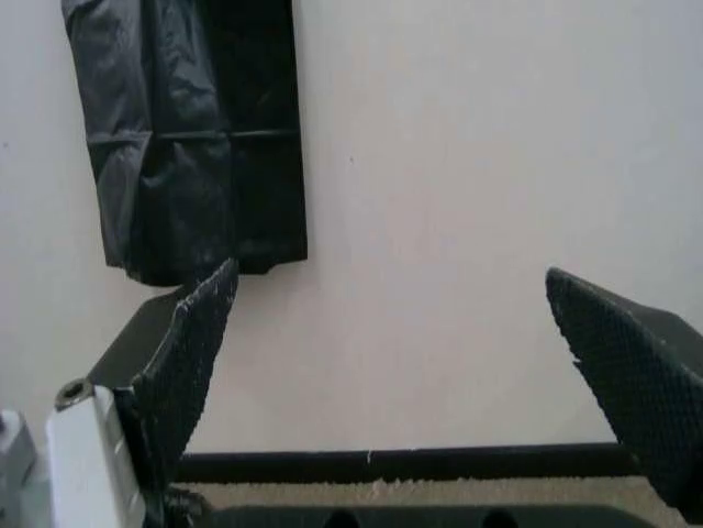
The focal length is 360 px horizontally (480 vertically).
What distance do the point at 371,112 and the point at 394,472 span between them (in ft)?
1.54

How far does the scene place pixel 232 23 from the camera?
41.3cm

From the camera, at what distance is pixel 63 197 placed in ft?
1.72

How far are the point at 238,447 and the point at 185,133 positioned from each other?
43.8 cm

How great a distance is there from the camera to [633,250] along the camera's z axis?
1.665 ft

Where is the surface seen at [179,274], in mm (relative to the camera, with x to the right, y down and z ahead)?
(-212, 8, 448)

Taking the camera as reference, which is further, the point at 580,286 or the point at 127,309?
the point at 127,309

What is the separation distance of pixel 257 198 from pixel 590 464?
65.6 cm

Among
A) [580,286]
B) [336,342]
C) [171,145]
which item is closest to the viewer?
[580,286]

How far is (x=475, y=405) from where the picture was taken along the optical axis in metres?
0.60

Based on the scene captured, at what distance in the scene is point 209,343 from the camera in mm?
100

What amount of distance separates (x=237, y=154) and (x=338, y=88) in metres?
0.14

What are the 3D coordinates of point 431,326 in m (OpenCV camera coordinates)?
(0.131, 0.071, 0.560)

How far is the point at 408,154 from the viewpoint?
1.584 ft

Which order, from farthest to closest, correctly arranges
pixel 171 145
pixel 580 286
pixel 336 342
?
pixel 336 342
pixel 171 145
pixel 580 286

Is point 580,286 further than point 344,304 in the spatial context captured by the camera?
No

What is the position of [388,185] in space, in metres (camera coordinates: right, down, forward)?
(0.056, -0.084, 0.497)

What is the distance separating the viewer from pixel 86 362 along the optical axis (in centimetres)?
61.5

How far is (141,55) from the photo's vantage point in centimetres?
39.6

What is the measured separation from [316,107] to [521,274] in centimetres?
34.7

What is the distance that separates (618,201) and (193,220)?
57.1 centimetres

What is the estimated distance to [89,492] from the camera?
5.3cm
